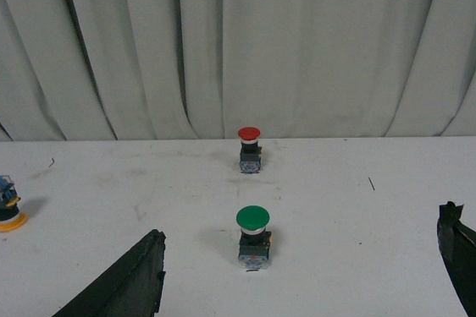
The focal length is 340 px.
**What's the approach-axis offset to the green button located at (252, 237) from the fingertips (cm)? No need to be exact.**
About 21 cm

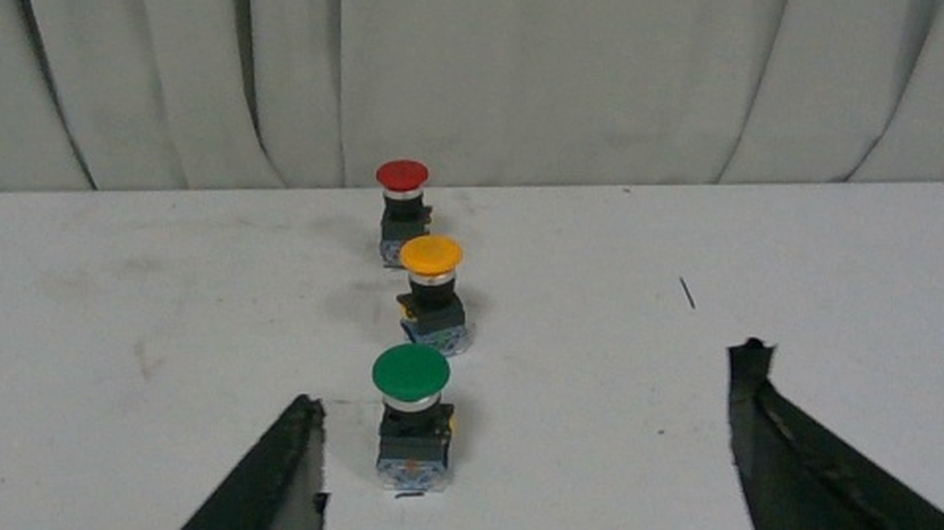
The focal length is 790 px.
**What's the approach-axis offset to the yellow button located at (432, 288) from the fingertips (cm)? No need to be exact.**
About 32 cm

